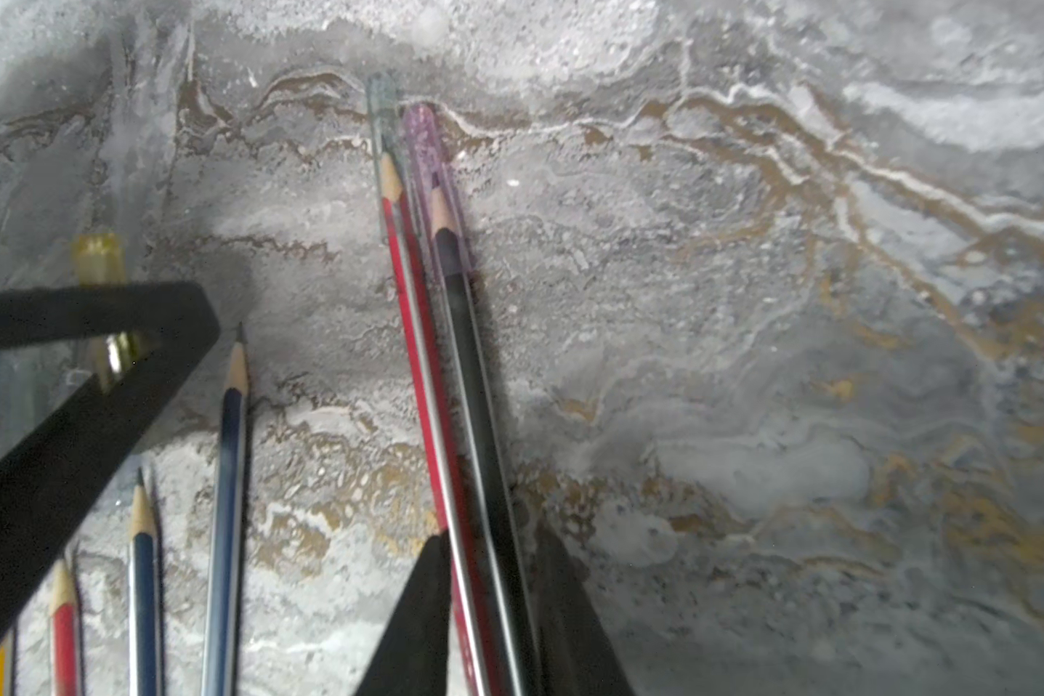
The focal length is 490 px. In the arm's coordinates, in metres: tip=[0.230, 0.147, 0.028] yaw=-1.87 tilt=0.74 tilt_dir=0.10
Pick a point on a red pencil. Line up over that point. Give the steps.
Red pencil: pixel (63, 634)
Spot straight below the gripper: (528, 540)
Offset right in the picture ≈ -0.152 m
Offset up in the picture ≈ -0.039 m
Picture right, in the arm's axes = (cos(yaw), sin(yaw)) = (cos(-1.87), sin(-1.87)) = (-0.295, -0.956)
Picture up, in the arm's axes = (-sin(yaw), cos(yaw)) = (0.956, -0.295)
Move = offset right × picture right + offset up × picture up = -0.152 × (-0.295, -0.956) + (-0.039) × (0.956, -0.295) = (0.008, 0.157) m
Target = tip + move = (0.230, 0.147) + (0.008, 0.157) = (0.238, 0.304) m
Distance to move = √(0.008² + 0.157²) = 0.157 m
Lined up already (within 0.02 m)? 0.157 ≥ 0.02, so no
